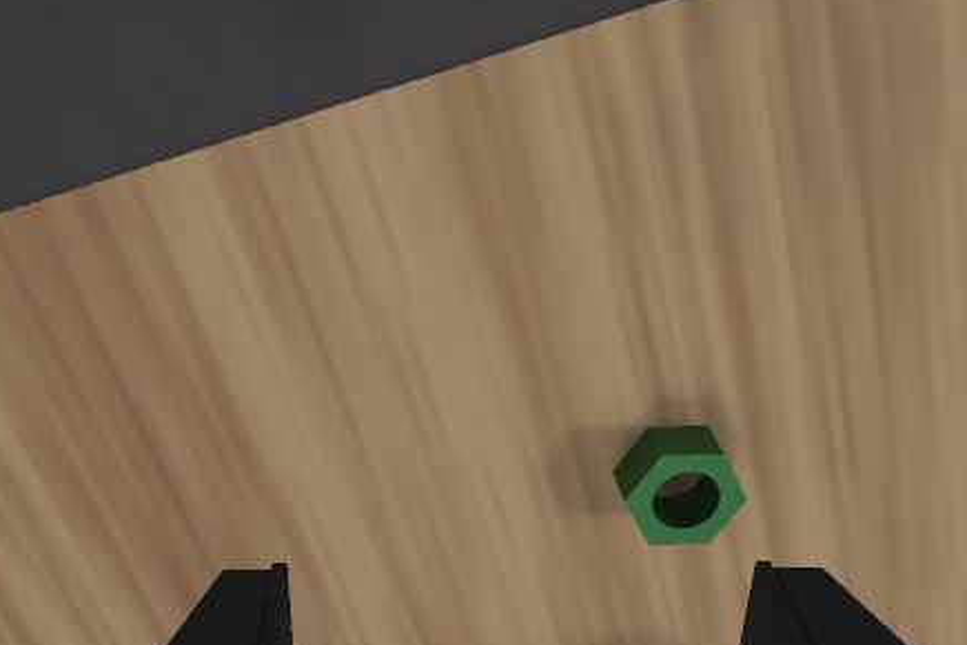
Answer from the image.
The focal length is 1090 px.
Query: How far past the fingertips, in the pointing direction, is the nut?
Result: Roughly 64mm.
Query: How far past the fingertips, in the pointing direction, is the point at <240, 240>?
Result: Roughly 66mm.
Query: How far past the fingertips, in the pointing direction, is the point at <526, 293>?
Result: Roughly 67mm.
